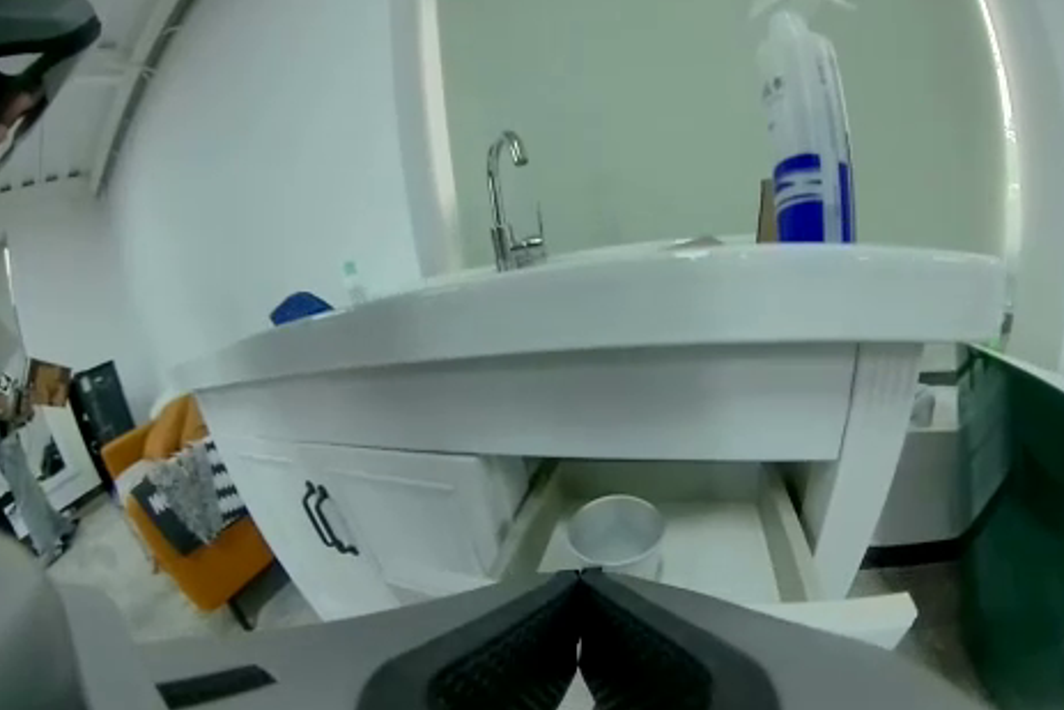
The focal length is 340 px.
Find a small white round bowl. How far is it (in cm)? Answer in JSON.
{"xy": [614, 531], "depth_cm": 30.8}
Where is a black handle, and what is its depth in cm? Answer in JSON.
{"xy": [327, 518], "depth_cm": 42.8}
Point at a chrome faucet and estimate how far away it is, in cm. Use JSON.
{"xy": [502, 242], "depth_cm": 60.4}
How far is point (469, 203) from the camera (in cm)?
81.9
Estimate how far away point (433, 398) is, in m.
0.285
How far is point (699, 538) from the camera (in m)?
0.349
